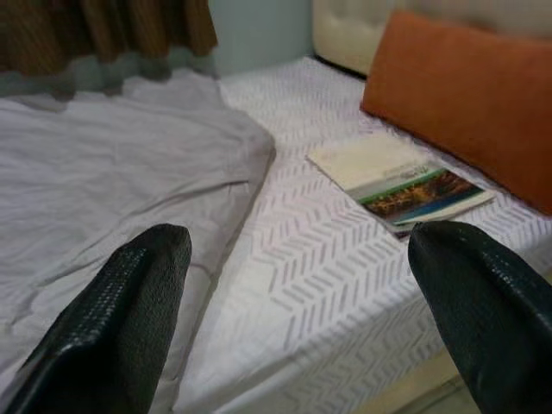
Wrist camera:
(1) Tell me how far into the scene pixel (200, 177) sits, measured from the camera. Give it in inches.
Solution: Approximately 23.1 in.
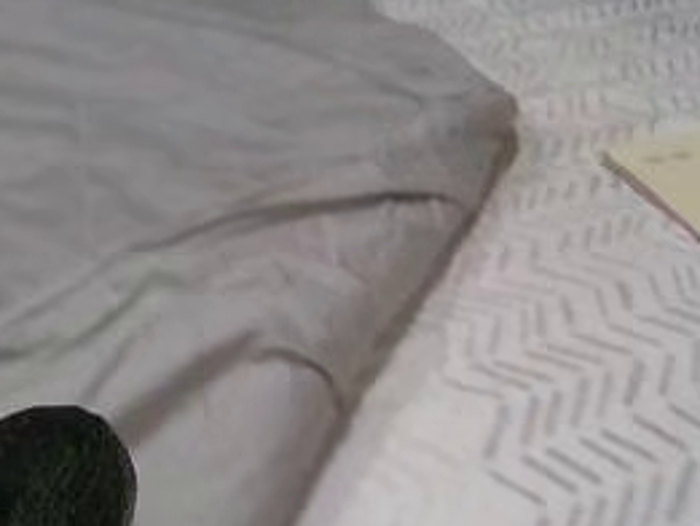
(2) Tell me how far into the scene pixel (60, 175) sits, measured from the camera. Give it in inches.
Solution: Approximately 31.1 in.
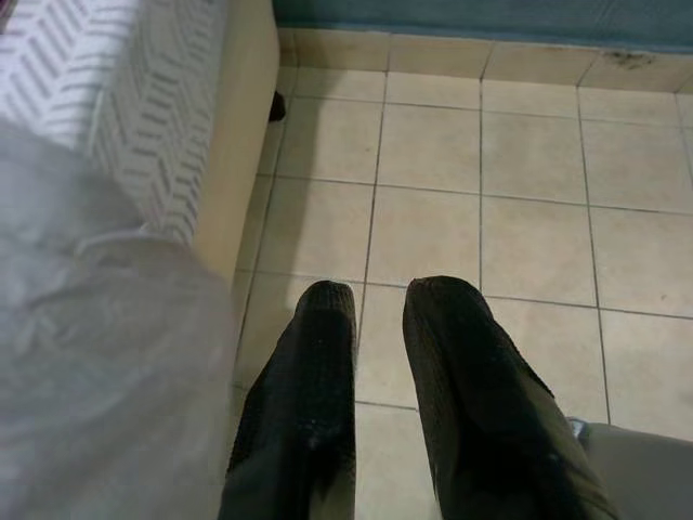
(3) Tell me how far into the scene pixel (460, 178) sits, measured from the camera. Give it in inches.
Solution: Approximately 32.2 in.
